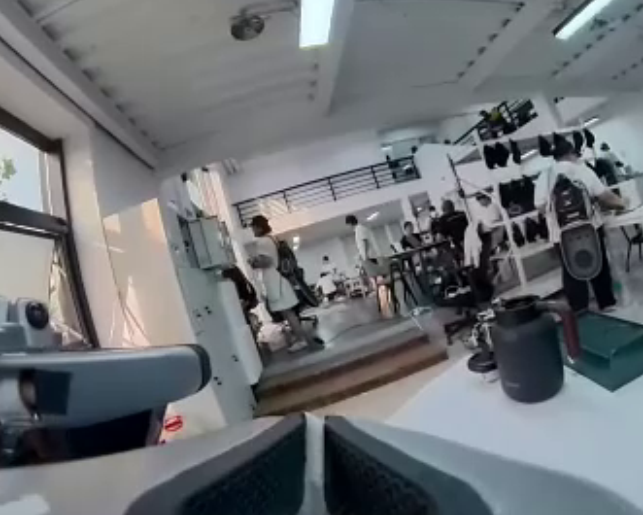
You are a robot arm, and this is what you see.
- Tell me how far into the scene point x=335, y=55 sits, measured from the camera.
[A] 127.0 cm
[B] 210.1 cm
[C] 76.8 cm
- [B] 210.1 cm
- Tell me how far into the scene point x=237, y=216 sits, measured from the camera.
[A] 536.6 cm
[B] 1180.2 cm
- [A] 536.6 cm
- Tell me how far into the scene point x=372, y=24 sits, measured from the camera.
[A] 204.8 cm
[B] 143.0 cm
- [A] 204.8 cm
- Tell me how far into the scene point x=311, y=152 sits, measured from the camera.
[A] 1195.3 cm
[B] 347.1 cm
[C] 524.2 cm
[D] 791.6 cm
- [C] 524.2 cm
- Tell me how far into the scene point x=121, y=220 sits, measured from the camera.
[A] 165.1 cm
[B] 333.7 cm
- [A] 165.1 cm
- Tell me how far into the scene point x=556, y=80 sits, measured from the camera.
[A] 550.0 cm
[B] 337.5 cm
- [B] 337.5 cm
